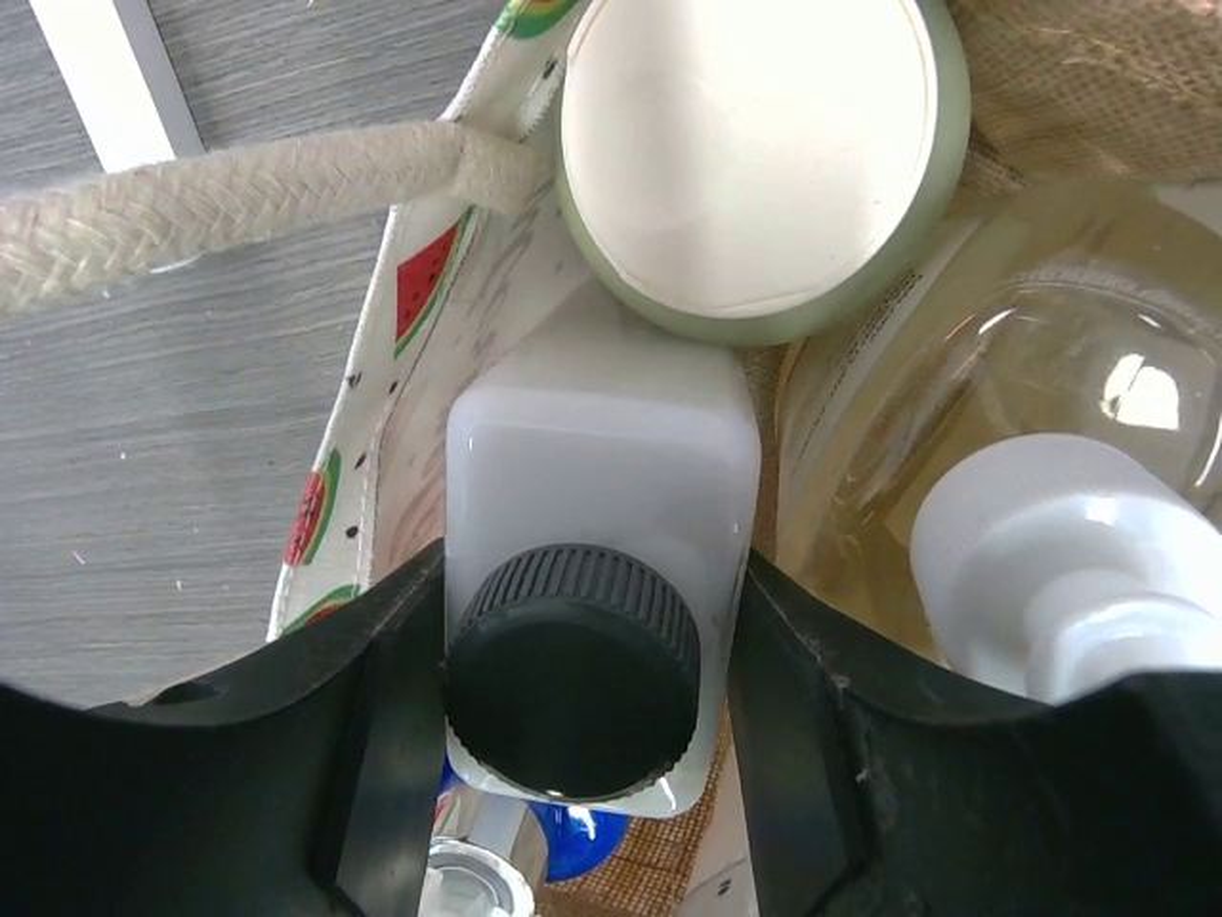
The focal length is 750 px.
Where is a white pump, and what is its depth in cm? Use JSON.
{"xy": [1041, 545], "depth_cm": 10.3}
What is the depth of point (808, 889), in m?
0.084
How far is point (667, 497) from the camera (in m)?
0.105
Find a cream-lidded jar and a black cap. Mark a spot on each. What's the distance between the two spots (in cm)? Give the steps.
Cream-lidded jar: at (760, 144), depth: about 9.0 cm
Black cap: at (577, 677), depth: about 10.0 cm
Gap in the image plane: about 7.0 cm
Depth gap = 10.0 - 9.0 = 1.0 cm
Total distance = sqrt(gap in the image plane^2 + depth gap^2) = sqrt(7.0^2 + 1.0^2) = 7.1 cm
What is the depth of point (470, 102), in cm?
11.0
